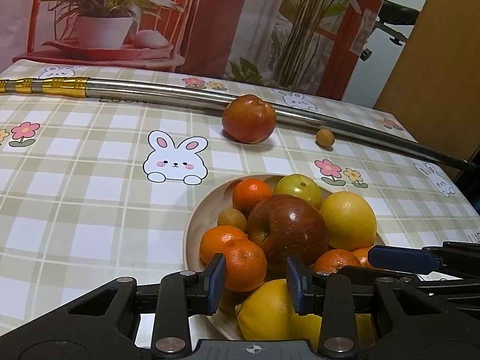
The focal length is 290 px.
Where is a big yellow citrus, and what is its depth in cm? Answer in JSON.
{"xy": [348, 221], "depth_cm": 24.1}
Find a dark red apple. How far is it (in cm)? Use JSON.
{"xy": [287, 227], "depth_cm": 20.0}
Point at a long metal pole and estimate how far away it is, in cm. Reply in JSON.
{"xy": [153, 95], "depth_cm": 36.8}
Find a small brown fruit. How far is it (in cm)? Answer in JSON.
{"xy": [325, 137], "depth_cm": 41.2}
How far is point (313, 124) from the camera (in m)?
0.437
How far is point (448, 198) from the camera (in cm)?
43.9
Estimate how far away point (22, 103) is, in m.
0.299
